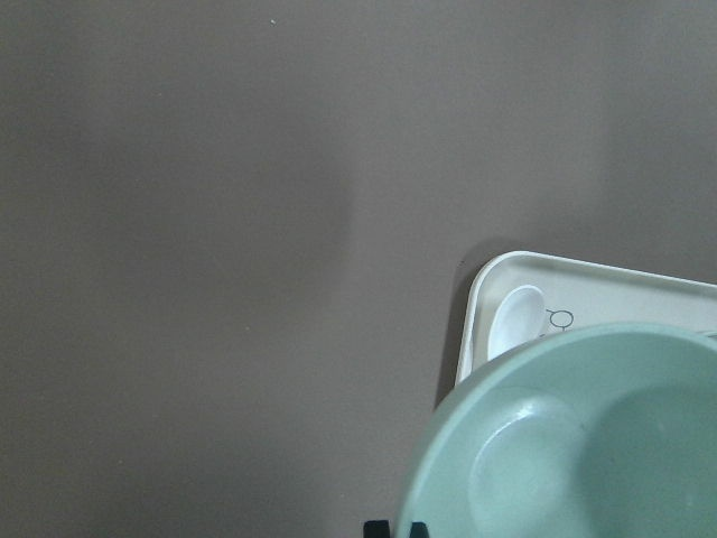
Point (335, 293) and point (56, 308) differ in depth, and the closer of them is point (56, 308).
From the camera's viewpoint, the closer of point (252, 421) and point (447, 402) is point (447, 402).
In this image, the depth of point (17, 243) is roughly 0.262 m.
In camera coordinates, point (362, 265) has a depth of 0.319 m.
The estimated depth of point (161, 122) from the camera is 0.279 m.
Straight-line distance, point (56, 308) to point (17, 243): 0.038 m.
